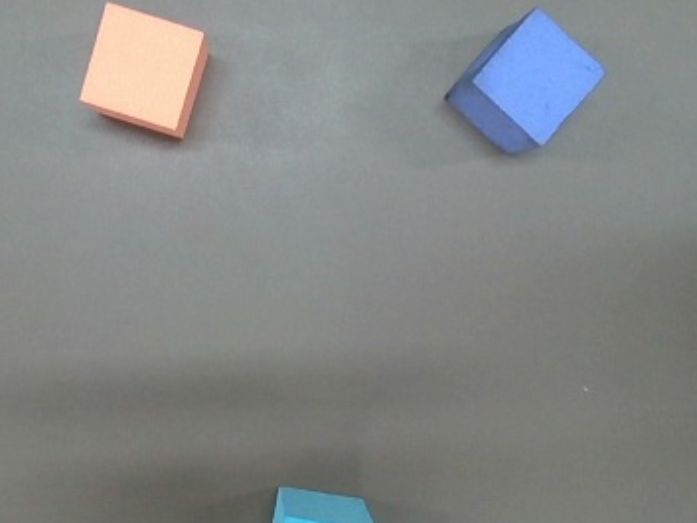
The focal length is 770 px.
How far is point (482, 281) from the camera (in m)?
0.526
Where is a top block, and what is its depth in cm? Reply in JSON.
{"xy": [530, 79], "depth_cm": 45.0}
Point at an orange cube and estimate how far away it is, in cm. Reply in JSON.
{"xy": [149, 60], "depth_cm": 44.2}
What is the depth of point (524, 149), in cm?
48.1
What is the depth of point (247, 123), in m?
0.510
